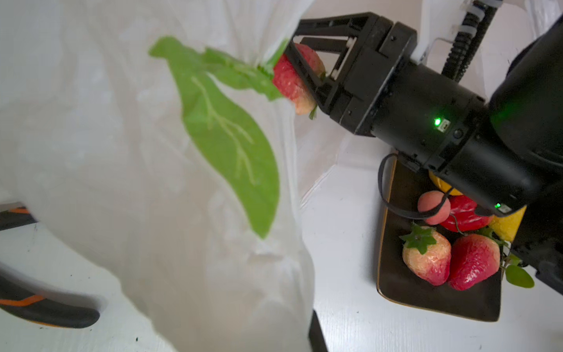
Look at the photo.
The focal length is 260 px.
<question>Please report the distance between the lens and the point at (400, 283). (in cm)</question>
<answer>About 30 centimeters from the camera.</answer>
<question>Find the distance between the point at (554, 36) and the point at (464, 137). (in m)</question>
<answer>Around 0.06 meters, point to point.</answer>
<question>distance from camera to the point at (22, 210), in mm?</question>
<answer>About 223 millimeters.</answer>
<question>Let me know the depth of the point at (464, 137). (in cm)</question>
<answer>Roughly 15 centimeters.</answer>
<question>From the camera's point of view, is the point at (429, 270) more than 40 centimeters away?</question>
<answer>no</answer>
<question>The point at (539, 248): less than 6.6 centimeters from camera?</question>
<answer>no</answer>
